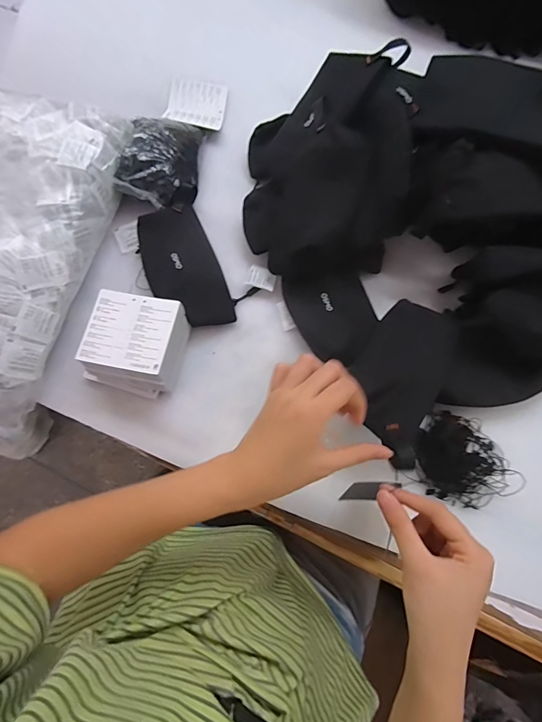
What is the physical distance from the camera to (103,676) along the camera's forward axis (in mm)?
239

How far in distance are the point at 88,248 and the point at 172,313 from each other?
0.174m

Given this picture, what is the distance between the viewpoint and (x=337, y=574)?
1.562ft

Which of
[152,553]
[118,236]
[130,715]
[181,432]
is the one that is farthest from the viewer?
[118,236]

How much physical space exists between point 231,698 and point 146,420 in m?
0.285

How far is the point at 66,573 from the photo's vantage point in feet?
0.987

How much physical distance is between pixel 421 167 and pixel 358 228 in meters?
0.102

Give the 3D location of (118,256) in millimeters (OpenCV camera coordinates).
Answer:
(-216, -148, 545)

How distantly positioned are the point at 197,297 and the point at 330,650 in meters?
0.429

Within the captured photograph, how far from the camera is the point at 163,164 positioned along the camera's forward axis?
53.2 centimetres

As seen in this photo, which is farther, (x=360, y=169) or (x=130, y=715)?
(x=360, y=169)

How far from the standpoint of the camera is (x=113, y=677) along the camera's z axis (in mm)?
243

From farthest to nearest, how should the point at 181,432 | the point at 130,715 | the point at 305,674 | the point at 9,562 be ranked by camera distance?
1. the point at 181,432
2. the point at 305,674
3. the point at 9,562
4. the point at 130,715

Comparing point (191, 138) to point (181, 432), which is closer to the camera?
point (181, 432)

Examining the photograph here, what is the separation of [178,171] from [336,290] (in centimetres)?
28.2

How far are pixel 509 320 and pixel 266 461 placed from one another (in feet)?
1.051

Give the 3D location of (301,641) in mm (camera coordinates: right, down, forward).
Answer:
(28, 257, 351)

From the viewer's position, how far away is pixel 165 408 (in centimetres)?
47.7

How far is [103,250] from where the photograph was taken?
54.4 centimetres

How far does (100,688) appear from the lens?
0.231 m

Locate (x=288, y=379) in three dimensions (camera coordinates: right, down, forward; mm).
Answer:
(15, 16, 325)

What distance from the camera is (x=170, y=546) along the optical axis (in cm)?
42.9

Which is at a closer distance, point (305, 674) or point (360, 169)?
point (305, 674)
